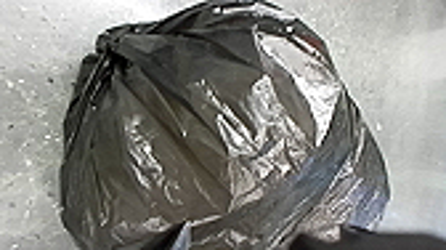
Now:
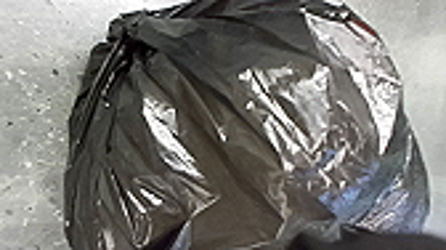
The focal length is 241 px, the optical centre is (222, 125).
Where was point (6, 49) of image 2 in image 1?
[7, 61]
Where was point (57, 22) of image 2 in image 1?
[51, 36]
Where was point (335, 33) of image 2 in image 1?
[279, 46]
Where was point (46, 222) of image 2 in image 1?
[45, 213]
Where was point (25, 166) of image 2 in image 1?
[25, 164]
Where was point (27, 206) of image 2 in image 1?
[28, 199]
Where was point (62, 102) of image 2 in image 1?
[57, 107]
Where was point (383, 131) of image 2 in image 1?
[321, 125]
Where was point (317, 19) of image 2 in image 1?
[263, 35]
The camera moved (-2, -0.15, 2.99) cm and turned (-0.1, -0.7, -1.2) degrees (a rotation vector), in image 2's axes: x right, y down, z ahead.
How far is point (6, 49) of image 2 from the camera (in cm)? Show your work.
In image 1: (7, 61)
Lens distortion: small
With the camera's turn undone = (7, 61) rotated by (0.1, 0.7, 1.2) degrees = (14, 57)
Disparity in x = 14 − 6 = 8 px, too small to triangulate
Depth ≈ 19.8 cm
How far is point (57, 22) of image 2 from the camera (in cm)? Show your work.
In image 1: (51, 36)
Lens distortion: small
With the camera's turn undone = (51, 36) rotated by (0.1, 0.7, 1.2) degrees = (57, 33)
Disparity in y = 33 − 22 = 11 px
Pixels from centre = 33 − 125 = -92 px
Depth = (focal length × move down − pixels from centre × move ahead) / disparity = (241 × (-0.15) − (-92) × 2.99) / 11 = (-36.15 − (-275.08)) / 11 = 238.93 / 11 = 21.7 cm
